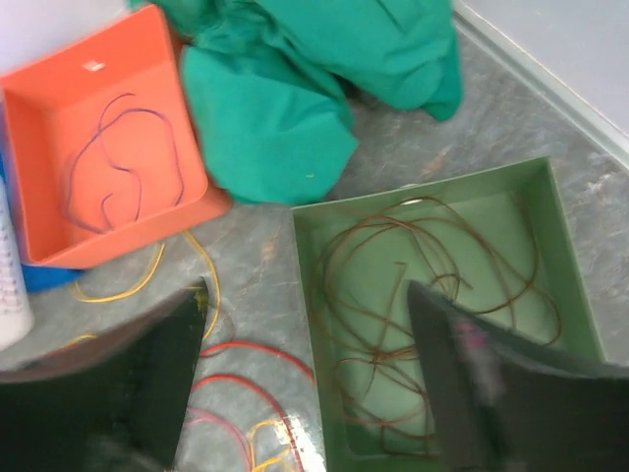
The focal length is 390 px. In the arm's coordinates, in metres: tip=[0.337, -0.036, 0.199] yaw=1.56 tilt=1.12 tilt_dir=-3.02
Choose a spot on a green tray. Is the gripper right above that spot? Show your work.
Green tray: pixel (423, 188)
Where the gripper would land: (368, 312)
Error right in the picture ~ 0.050 m
Error up in the picture ~ 0.084 m
Picture right, in the arm's axes = (cos(yaw), sin(yaw)) = (cos(1.56), sin(1.56)) = (0.011, 1.000)
Picture up, in the arm's axes = (-sin(yaw), cos(yaw)) = (-1.000, 0.011)
Move = error right * picture right + error up * picture up = 0.050 * (0.011, 1.000) + 0.084 * (-1.000, 0.011) = (-0.083, 0.051) m
Target = tip + move = (0.337, -0.036) + (-0.083, 0.051) = (0.254, 0.015) m
Distance to move = sqrt((-0.083)**2 + 0.051**2) = 0.097 m
Lined up (within 0.02 m)? 0.097 >= 0.02, so no
